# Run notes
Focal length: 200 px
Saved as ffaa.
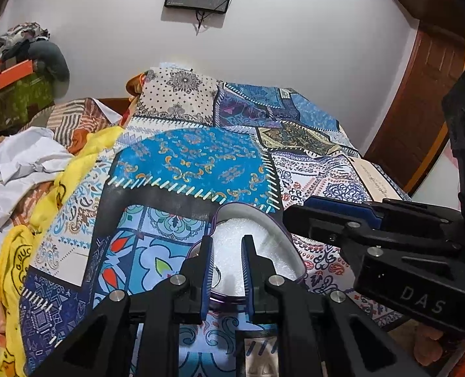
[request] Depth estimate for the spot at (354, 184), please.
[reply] 270 mm
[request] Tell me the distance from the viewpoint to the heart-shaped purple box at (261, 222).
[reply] 195 mm
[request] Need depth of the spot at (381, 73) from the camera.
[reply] 1345 mm
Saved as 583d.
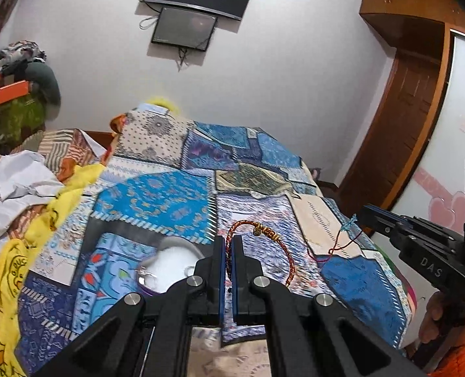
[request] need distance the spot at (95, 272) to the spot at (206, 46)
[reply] 1407 mm
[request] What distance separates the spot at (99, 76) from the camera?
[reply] 1056 mm
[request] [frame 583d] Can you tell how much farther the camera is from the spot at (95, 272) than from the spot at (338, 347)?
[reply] 165 mm
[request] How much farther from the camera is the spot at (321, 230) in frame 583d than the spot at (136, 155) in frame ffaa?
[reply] 177 mm
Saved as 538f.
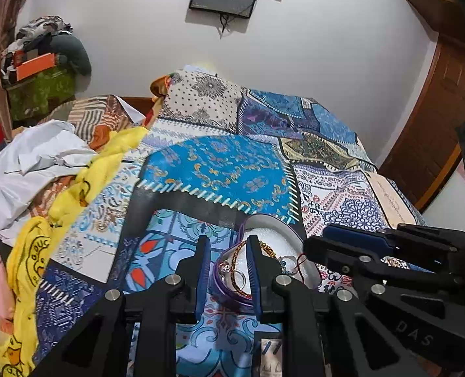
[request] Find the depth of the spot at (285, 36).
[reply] 1075 mm
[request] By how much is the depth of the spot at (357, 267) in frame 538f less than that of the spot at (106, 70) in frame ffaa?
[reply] 942 mm
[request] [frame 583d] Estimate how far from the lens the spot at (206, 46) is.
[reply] 1108 mm
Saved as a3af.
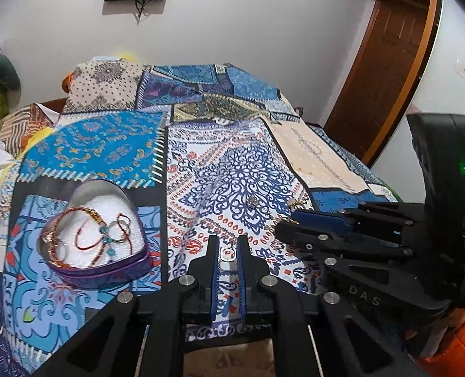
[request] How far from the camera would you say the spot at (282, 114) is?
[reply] 609 mm
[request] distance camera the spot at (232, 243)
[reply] 151 mm
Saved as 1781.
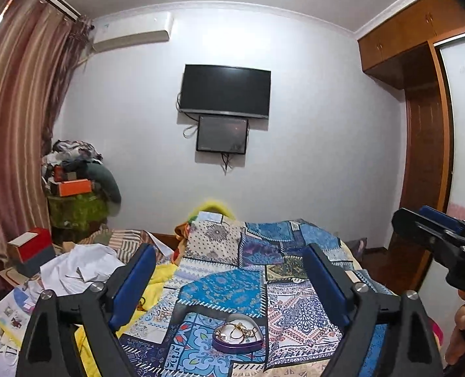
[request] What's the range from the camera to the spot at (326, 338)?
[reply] 281 mm
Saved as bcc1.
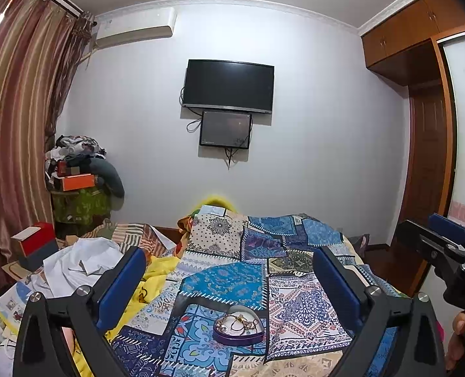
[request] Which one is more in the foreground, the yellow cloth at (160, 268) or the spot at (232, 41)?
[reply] the yellow cloth at (160, 268)
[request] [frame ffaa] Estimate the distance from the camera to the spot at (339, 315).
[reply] 54 mm
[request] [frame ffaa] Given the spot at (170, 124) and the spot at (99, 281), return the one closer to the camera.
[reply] the spot at (99, 281)
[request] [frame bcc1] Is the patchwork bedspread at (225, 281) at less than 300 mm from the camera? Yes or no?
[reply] no
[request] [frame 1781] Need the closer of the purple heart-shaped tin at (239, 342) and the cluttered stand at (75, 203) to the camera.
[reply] the purple heart-shaped tin
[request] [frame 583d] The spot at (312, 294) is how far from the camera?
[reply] 231 mm
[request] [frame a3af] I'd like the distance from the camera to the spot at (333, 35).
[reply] 1325 mm
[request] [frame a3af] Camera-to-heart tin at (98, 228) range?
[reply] 142 mm
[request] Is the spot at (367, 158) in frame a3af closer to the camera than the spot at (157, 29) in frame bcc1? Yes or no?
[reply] yes
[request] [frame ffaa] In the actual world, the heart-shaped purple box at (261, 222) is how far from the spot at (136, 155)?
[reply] 175 mm
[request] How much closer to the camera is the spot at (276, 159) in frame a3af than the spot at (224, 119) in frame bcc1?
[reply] 1270 mm
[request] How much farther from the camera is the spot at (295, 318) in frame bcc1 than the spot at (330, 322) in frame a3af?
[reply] 292 mm
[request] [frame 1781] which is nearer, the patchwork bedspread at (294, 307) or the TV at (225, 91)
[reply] the patchwork bedspread
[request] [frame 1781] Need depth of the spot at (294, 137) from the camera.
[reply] 1651 mm
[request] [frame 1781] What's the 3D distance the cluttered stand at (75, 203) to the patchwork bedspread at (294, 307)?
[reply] 1534 mm
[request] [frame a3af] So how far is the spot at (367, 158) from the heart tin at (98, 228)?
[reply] 1412 mm
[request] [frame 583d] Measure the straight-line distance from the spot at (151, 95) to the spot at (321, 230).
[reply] 1410 mm
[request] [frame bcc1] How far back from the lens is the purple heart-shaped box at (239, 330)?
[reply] 326 mm
